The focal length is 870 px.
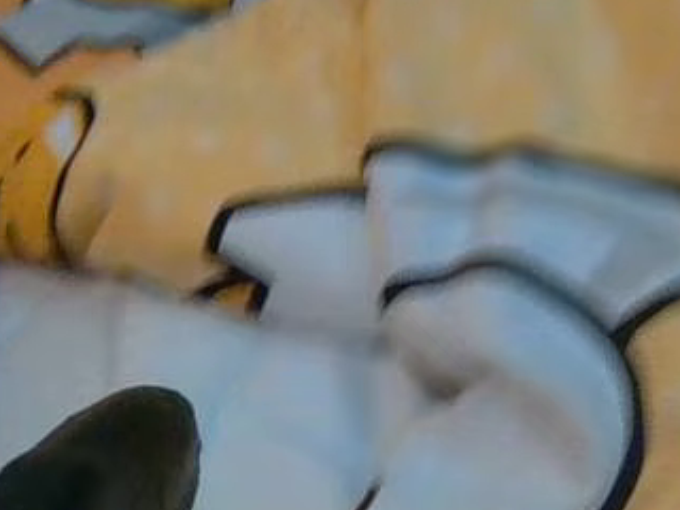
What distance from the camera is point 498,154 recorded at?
25.2 cm

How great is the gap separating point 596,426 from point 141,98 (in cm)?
23.4

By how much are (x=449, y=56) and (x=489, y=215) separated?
0.205ft

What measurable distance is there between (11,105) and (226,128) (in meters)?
0.15

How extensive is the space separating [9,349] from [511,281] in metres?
0.20

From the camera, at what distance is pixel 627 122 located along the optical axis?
240 millimetres

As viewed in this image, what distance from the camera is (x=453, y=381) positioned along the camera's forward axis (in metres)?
0.23

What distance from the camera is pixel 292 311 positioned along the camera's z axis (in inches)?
11.16

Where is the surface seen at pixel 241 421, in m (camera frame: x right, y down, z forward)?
(-0.030, 0.052, 0.268)

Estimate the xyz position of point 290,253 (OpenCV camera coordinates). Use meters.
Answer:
(-0.015, 0.000, 0.281)

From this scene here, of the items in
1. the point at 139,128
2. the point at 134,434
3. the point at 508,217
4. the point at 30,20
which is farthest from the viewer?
the point at 30,20

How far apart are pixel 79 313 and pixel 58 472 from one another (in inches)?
10.57

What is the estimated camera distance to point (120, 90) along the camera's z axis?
374 millimetres

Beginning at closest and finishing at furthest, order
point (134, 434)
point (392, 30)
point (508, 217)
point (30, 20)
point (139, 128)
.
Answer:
point (134, 434)
point (508, 217)
point (392, 30)
point (139, 128)
point (30, 20)

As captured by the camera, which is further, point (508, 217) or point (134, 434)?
point (508, 217)

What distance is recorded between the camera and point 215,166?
30.9 centimetres

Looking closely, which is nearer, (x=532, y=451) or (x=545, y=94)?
(x=532, y=451)

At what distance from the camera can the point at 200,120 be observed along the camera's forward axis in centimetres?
33.1

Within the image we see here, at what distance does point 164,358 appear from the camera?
29.9 cm

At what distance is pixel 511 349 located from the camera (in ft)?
0.72

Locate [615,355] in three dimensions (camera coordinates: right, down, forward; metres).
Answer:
(0.069, 0.025, 0.212)

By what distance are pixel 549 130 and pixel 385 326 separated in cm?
7.4
